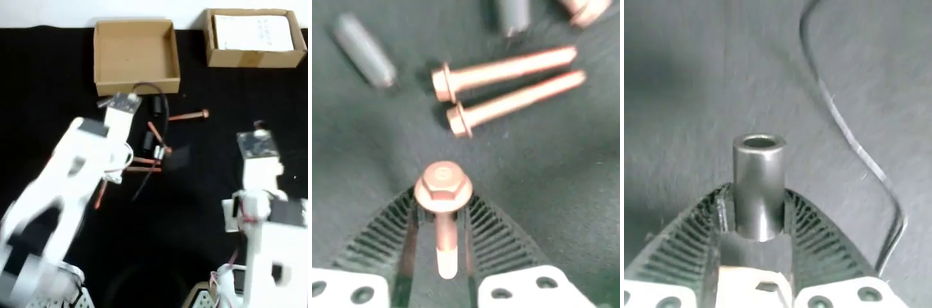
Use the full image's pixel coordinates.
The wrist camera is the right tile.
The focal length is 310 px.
Seen from the camera, the dark sleeve at (760, 170) lies at a depth of 11.1 centimeters.
The depth at the point at (896, 156) is 22.3 centimeters.
The direct distance between the point at (647, 304) and the dark sleeve at (760, 170) works out to 5.4 centimeters.
When the point at (905, 227) and the point at (647, 304) are compared by camera distance, the farther is the point at (905, 227).
Of the point at (743, 98) and the point at (776, 182), the one nearer the lens is the point at (776, 182).
The point at (800, 229) and the point at (914, 15) are 17.6 centimeters apart.
Relative to the camera, the point at (800, 229) sits at a depth of 10.4 centimeters.
From the viewpoint of this photo, the point at (914, 15) is 20.9 centimeters away.
